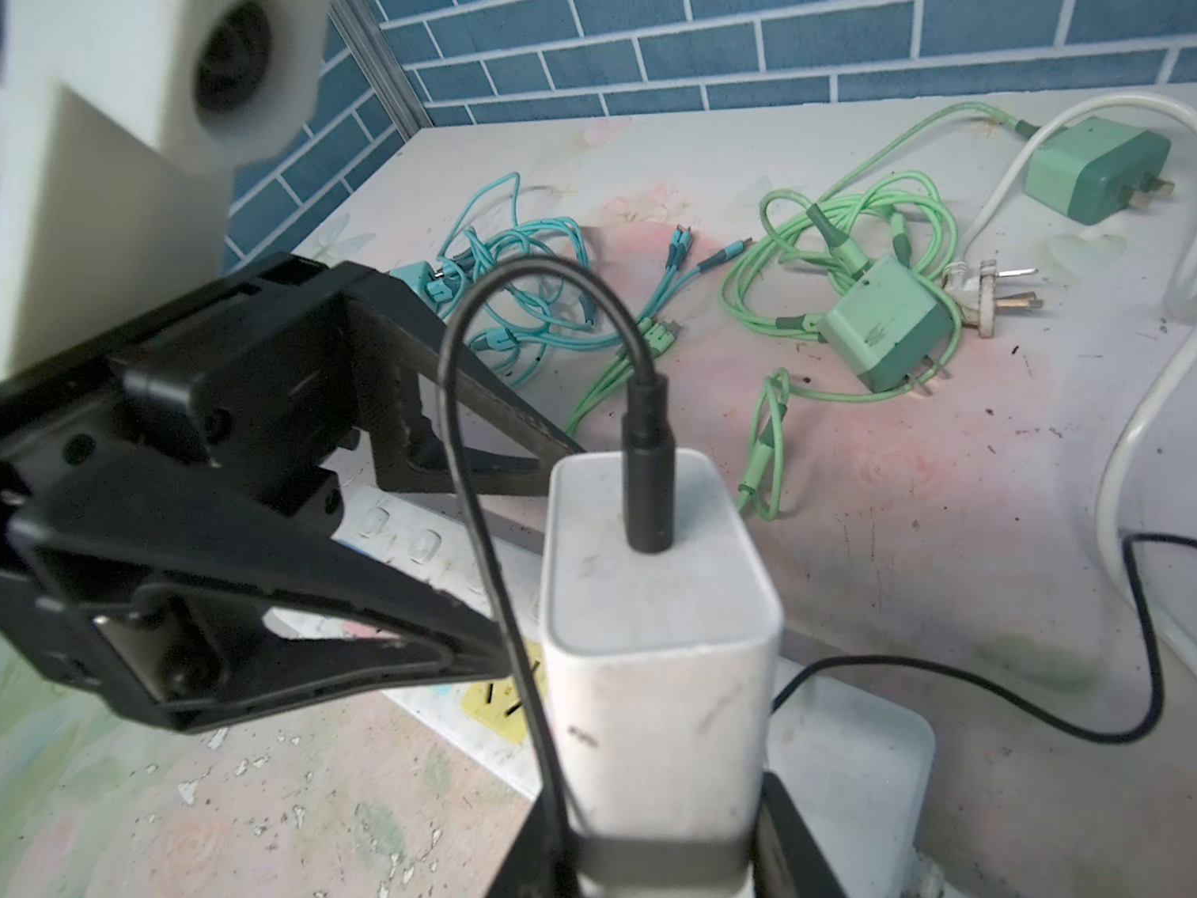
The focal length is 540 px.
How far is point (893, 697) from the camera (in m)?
0.199
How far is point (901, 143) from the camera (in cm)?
37.1
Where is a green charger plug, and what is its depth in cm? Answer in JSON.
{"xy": [1092, 172], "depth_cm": 27.0}
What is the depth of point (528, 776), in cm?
19.2
